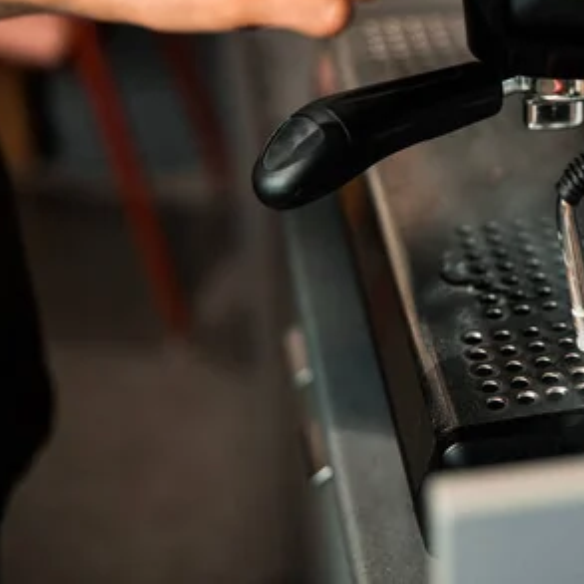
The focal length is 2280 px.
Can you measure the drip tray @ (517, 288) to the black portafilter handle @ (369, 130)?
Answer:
23cm
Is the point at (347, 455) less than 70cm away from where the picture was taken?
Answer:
No
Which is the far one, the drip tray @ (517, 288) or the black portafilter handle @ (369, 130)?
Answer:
The drip tray
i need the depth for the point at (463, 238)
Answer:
132cm
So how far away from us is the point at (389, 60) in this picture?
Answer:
151cm
